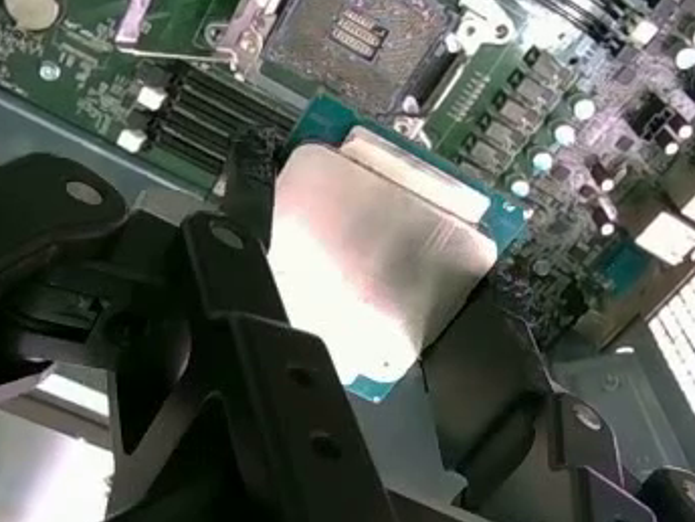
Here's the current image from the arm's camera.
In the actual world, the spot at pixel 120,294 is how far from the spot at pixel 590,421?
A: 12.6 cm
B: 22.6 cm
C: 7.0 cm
C
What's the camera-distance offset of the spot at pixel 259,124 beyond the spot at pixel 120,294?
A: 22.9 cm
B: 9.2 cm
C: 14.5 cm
A
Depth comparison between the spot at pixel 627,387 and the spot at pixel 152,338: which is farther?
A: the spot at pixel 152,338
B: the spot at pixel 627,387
B
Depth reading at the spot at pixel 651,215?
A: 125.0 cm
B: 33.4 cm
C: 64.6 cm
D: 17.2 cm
B
